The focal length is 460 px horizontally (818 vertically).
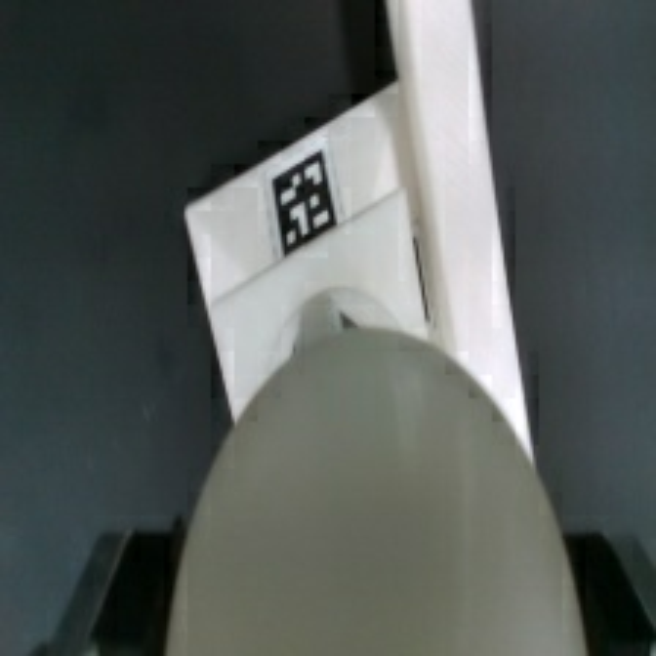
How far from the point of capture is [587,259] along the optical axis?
0.191 metres

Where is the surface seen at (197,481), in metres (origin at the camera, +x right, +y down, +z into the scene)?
(-0.057, 0.038, 0.196)

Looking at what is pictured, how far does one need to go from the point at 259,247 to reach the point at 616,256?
0.146 m

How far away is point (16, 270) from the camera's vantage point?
0.183 m

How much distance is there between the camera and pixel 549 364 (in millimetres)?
196

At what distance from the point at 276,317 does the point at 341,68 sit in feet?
0.248

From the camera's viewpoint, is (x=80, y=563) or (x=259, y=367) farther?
(x=80, y=563)

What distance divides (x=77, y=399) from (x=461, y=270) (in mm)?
154

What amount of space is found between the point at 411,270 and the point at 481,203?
0.040m

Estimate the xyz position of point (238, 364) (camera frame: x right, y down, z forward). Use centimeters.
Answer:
(-2.6, 0.7, 12.9)

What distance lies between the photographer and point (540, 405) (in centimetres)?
19.8

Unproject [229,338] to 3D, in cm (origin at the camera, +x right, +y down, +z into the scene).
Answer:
(-2.8, 0.2, 12.8)

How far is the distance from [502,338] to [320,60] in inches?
3.48

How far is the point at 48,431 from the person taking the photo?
0.191 meters

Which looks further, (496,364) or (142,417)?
(142,417)

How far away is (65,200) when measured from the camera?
0.590 feet

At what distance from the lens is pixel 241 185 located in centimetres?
17.4

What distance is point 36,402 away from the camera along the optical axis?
189 mm

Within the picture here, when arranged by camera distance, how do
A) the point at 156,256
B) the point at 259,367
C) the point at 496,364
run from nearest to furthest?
the point at 259,367 < the point at 496,364 < the point at 156,256

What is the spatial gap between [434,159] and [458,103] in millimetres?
12

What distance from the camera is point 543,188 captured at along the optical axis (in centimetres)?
18.6

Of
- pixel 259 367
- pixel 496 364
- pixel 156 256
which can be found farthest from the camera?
pixel 156 256
